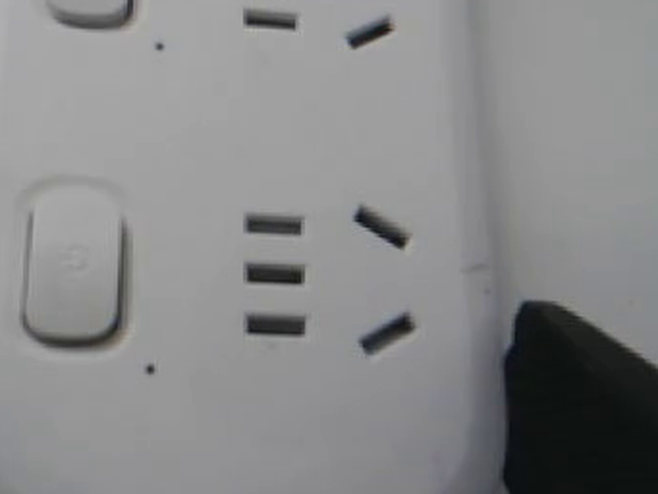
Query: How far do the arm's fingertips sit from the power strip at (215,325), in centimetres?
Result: 1.3 cm
